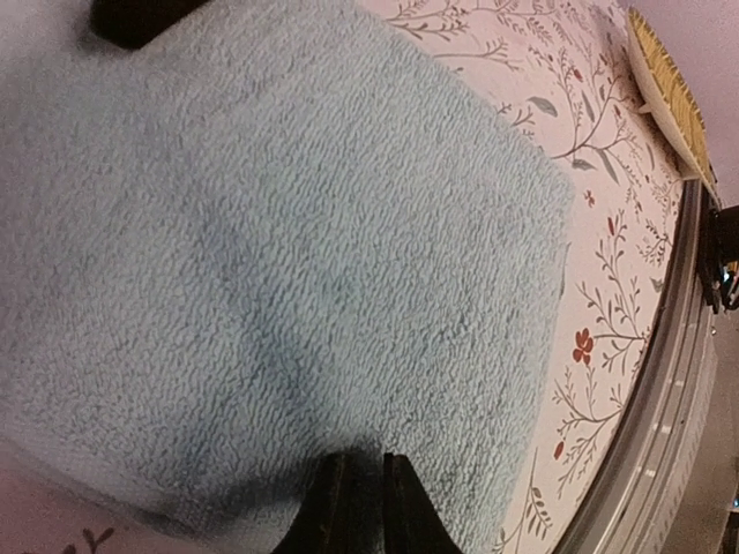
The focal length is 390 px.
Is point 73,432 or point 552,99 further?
point 552,99

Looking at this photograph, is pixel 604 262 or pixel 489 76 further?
pixel 604 262

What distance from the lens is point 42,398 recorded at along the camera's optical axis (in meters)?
0.060

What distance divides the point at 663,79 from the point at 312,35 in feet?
1.375

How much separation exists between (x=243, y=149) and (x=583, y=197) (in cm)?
17.1

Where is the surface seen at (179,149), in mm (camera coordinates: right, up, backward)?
(-44, 29, -83)

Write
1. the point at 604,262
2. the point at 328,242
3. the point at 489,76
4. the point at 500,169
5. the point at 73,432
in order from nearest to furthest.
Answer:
the point at 73,432 < the point at 328,242 < the point at 500,169 < the point at 489,76 < the point at 604,262

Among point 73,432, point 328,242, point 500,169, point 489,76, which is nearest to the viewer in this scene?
point 73,432

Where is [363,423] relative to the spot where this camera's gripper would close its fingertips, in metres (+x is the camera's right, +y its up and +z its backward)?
(-0.001, 0.013, -0.001)

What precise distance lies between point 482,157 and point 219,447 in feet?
0.395

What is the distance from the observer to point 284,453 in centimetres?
8.4

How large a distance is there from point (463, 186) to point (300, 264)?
0.062 metres

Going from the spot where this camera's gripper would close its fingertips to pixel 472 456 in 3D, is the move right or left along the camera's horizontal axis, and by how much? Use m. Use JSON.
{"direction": "right", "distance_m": 0.033}

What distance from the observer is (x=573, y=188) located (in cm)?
17.6

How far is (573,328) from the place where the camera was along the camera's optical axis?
0.160m

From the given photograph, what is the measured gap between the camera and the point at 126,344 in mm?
71

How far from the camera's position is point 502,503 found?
12.3cm

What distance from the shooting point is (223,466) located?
77 millimetres

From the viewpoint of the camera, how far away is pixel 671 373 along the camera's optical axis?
22.0cm

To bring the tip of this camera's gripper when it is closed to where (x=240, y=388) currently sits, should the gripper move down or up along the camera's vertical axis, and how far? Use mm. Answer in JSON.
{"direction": "up", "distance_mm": 26}

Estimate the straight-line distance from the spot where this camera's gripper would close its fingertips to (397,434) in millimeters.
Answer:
13

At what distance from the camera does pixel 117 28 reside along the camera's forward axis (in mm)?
67

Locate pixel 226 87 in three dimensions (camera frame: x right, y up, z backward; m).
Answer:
(-0.037, 0.049, -0.092)

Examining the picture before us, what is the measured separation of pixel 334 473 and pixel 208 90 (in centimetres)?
9.8

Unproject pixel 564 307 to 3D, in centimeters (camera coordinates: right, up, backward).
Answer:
(8.7, -1.6, -15.9)

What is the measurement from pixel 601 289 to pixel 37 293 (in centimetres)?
22.2

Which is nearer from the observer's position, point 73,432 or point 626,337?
point 73,432
